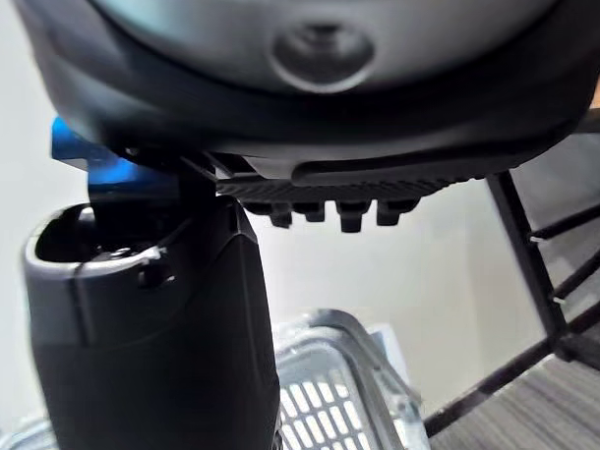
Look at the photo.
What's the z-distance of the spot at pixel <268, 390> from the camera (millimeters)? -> The spot at pixel <268, 390> sits about 78 mm away.
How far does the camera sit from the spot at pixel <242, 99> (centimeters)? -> Roughly 4.9 cm.
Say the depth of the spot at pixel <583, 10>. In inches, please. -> About 1.4 in from the camera.
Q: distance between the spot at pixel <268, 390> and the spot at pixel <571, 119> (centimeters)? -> approx 8.9 cm
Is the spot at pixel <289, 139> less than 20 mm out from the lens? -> no
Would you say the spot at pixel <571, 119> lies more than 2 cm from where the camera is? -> yes
